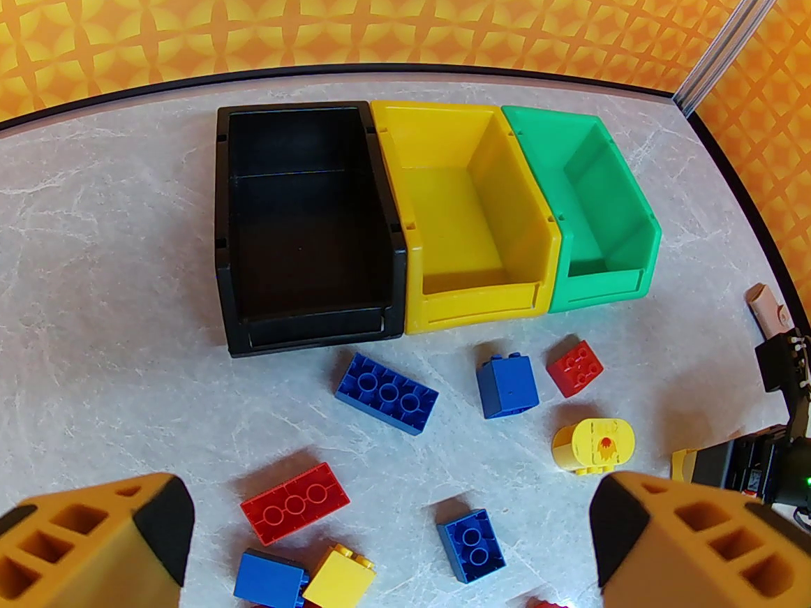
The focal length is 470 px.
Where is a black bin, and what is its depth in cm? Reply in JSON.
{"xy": [309, 239], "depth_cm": 37.7}
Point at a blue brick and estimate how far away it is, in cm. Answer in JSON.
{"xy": [371, 388], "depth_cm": 31.1}
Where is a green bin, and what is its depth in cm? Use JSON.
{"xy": [607, 222], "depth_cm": 41.4}
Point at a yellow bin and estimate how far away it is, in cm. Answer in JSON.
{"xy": [480, 227], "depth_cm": 41.5}
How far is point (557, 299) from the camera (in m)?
0.349
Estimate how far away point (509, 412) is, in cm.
33.3
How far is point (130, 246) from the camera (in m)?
0.349
